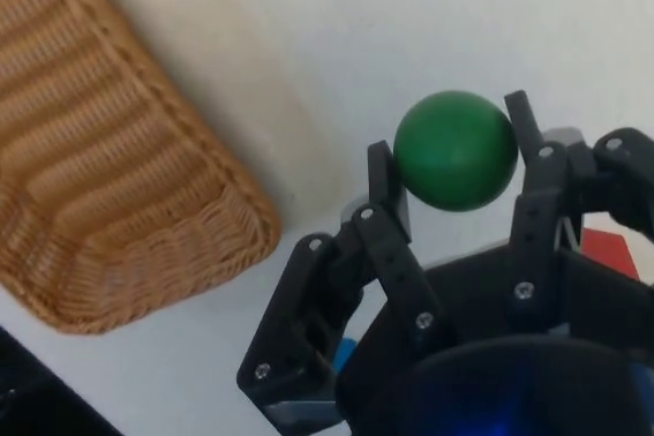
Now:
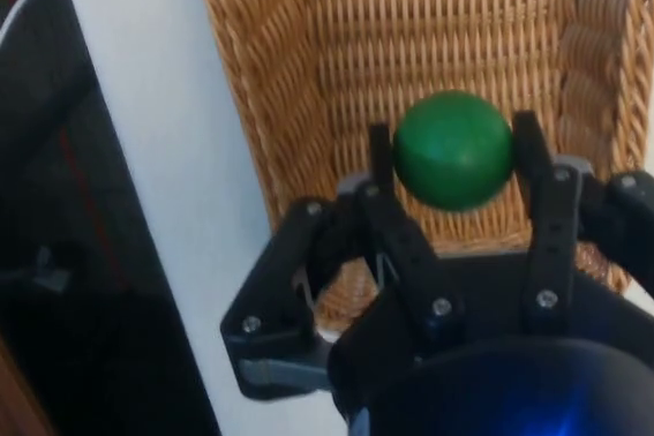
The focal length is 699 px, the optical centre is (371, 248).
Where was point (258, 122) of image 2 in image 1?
out of view
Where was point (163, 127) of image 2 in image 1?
out of view
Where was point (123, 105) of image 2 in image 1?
out of view
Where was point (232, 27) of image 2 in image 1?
out of view
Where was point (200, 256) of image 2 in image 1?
[15, 307]
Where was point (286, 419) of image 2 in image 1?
[174, 421]
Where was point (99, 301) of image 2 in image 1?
hidden
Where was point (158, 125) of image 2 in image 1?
out of view
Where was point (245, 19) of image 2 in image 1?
out of view
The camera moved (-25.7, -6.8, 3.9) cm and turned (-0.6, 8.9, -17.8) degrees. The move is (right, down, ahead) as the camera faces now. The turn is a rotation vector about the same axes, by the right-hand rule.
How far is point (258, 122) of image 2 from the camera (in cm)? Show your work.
In image 1: out of view, so can't triangulate
Estimated depth ≈ 33.3 cm
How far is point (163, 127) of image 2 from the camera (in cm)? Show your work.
In image 1: out of view, so can't triangulate
Estimated depth ≈ 42.3 cm
